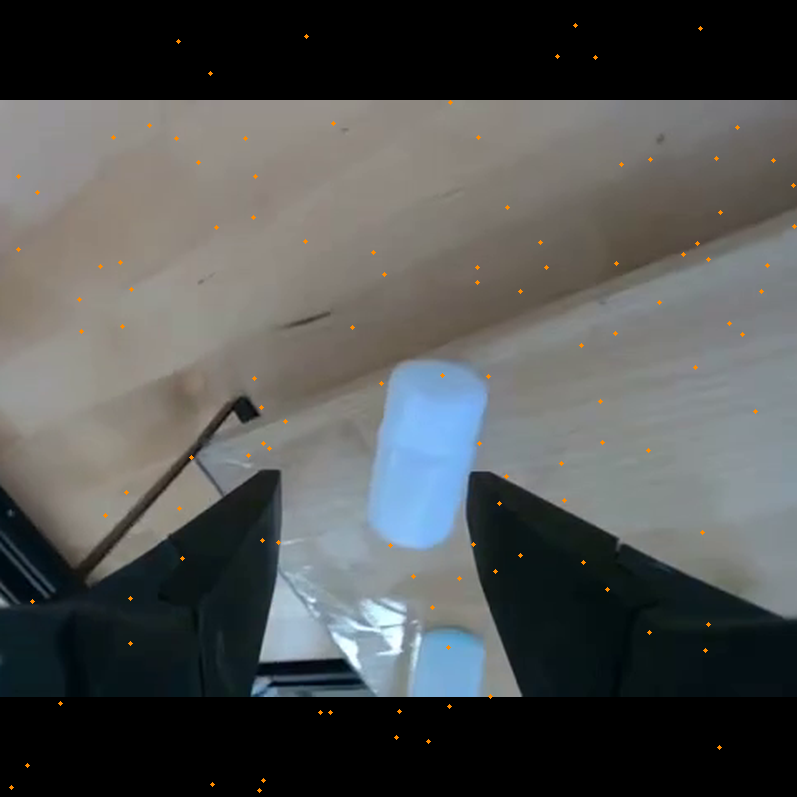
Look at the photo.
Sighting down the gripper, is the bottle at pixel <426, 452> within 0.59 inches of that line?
Nope.
